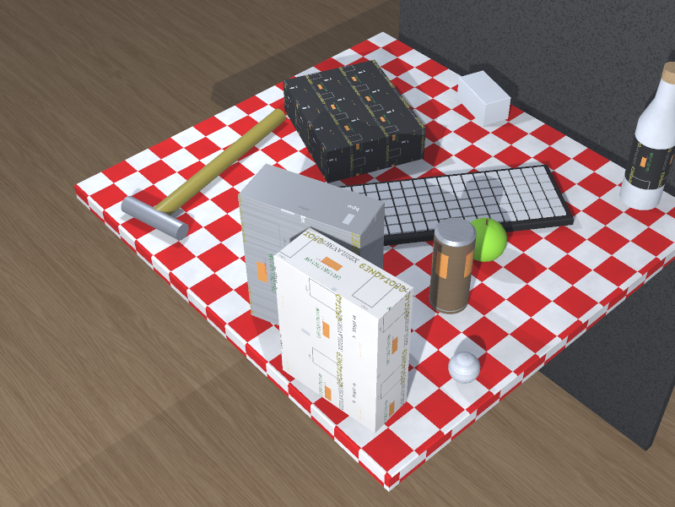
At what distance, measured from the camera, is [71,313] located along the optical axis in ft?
7.099

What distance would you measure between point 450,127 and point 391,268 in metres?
0.347

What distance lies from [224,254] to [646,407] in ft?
3.035

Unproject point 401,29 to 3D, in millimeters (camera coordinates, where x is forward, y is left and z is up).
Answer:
(1835, -123, 431)

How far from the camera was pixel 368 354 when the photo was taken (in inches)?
41.40

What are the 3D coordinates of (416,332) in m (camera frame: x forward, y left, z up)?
(1.256, -0.104, -0.104)

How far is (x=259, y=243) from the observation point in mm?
1173

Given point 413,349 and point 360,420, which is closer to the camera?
point 360,420

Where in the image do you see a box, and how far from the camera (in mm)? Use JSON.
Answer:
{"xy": [483, 98], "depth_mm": 1558}

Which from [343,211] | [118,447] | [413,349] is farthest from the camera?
[118,447]

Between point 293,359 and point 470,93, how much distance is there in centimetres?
63.2

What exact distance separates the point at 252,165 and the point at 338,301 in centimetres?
53.5

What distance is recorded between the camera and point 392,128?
57.96 inches

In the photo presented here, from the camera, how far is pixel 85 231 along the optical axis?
92.83 inches

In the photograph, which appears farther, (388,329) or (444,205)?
(444,205)

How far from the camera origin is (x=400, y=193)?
1433mm

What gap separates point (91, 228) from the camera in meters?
2.367

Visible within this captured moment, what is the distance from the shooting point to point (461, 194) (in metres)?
1.428
